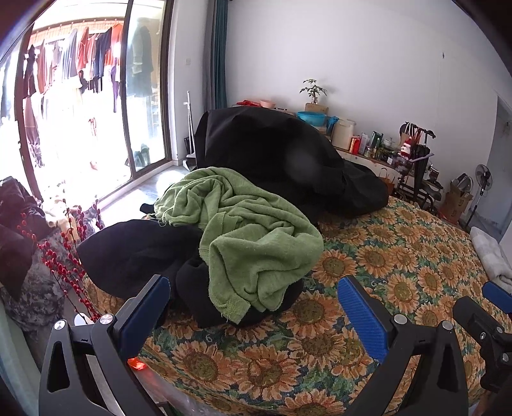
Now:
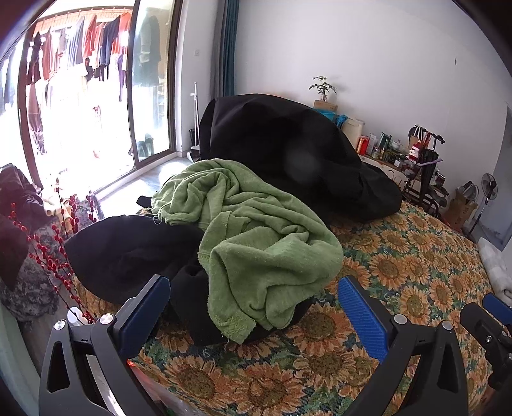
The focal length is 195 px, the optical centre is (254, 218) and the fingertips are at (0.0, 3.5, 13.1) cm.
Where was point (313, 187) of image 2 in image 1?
[300, 188]
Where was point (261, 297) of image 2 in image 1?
[254, 282]
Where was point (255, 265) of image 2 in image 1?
[247, 254]
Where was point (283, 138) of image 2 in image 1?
[270, 145]
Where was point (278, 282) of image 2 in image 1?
[267, 268]
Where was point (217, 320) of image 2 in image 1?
[217, 302]
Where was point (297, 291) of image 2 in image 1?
[284, 276]
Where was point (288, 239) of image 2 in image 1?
[275, 232]
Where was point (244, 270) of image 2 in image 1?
[238, 259]
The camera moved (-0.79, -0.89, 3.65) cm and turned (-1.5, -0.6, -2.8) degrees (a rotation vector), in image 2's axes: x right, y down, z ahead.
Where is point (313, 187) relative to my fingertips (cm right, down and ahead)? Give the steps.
Match in image 1: (300, 188)
Lens distortion: small
Corrected for the turn = (300, 188) rotated by (1.5, 0.6, 2.8) degrees = (304, 185)
Shift in x = 304 - 313 = -9 px, too small to triangulate
Depth: about 32.6 cm
Right of the camera: about 10.4 cm
Down from the camera: about -5.5 cm
From the fingertips = (right, down, depth) - fingertips = (10.4, -5.5, 32.6) - (0.0, 3.5, 13.1) = (10.4, -9.0, 19.5) cm
Is that point where the fingertips would close? no
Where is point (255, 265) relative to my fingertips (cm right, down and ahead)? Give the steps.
Match in image 1: (247, 254)
Lens distortion: small
Corrected for the turn = (247, 254) rotated by (1.5, 0.6, 2.8) degrees = (247, 248)
Shift in y = 248 - 265 = -17 px
Pixels from centre = 248 - 218 = 30 px
Depth = (focal length * move down - pixels from centre * move ahead) / shift = (195 * (-0.89) - 30 * 3.65) / (-17) = (-173.55 - 109.5) / (-17) = -283.05 / (-17) = 16.7 cm
Right of the camera = (x - centre x) * depth / focal length = (255 - 254) * 16.7 / 195 = 0.1 cm
Down from the camera = (y - centre y) * depth / focal length = (265 - 218) * 16.7 / 195 = 4.0 cm
From the fingertips = (right, down, depth) - fingertips = (0.1, 4.0, 16.7) - (0.0, 3.5, 13.1) = (0.1, 0.5, 3.6) cm
Is that point where the fingertips would close? no
